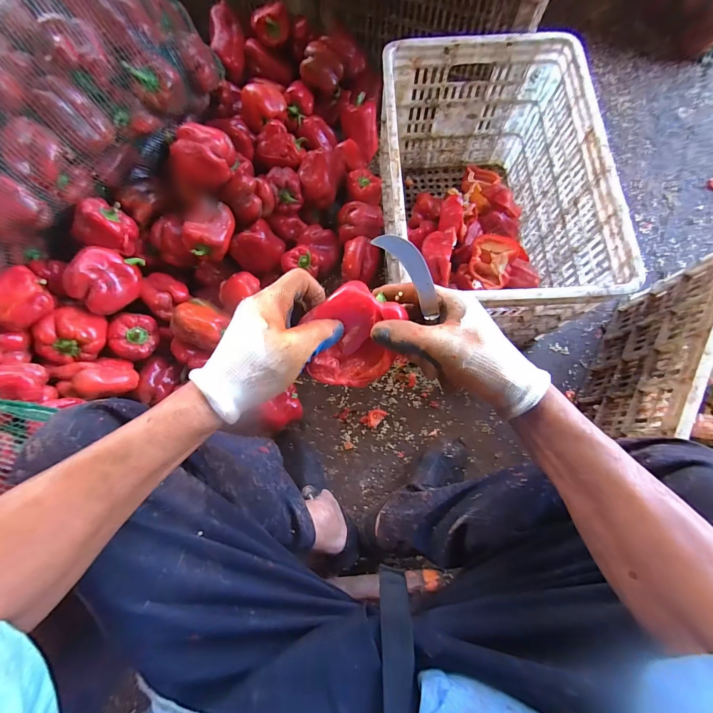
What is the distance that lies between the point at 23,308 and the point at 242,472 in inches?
17.82

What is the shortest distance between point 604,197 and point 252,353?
0.589m

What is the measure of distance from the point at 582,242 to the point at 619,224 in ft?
0.241

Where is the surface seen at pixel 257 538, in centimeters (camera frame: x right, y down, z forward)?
(-11.1, 20.4, 37.3)

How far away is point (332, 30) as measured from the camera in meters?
0.805

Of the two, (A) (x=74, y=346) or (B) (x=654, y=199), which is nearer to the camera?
(A) (x=74, y=346)

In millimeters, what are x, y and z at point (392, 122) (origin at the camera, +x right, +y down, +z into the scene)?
(59, -388, 550)

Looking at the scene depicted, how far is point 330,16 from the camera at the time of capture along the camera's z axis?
78.7cm

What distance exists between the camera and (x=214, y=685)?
32.2 centimetres

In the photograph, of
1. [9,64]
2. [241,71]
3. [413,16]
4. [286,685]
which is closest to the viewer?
[286,685]

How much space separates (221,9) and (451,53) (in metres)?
0.580

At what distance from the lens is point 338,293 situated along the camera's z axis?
0.315m

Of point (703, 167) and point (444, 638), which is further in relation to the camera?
point (703, 167)

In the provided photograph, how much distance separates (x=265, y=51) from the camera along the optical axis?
2.634 ft

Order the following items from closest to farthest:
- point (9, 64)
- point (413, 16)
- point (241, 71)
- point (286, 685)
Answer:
point (286, 685) < point (9, 64) < point (413, 16) < point (241, 71)

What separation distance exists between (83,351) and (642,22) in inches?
59.47

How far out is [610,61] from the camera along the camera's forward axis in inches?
34.96

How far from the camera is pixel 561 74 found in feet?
1.990

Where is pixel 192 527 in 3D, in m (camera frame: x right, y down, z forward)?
(-0.165, 0.171, 0.333)

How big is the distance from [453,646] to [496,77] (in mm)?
895

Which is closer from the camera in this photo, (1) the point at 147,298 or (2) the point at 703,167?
(1) the point at 147,298

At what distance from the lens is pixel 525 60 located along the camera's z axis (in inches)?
24.07

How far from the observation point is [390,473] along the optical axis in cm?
68.8
